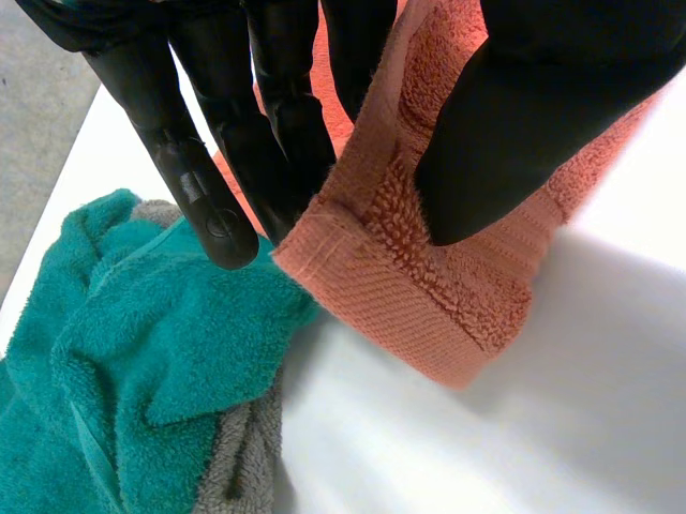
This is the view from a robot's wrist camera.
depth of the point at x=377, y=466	19.3 cm
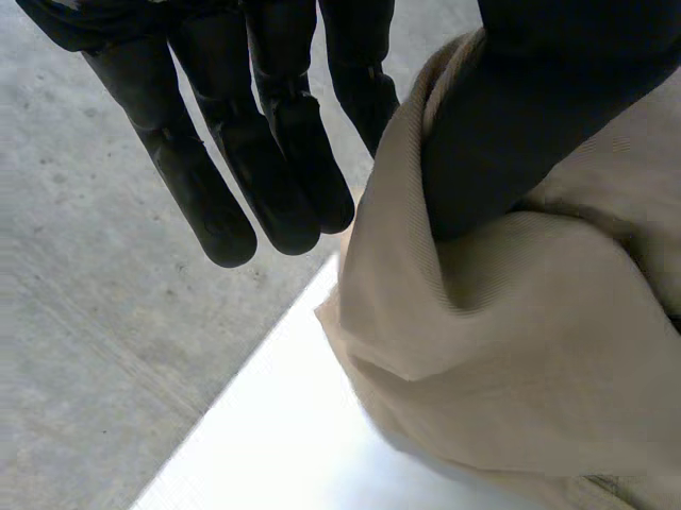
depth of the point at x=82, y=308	52.3 cm
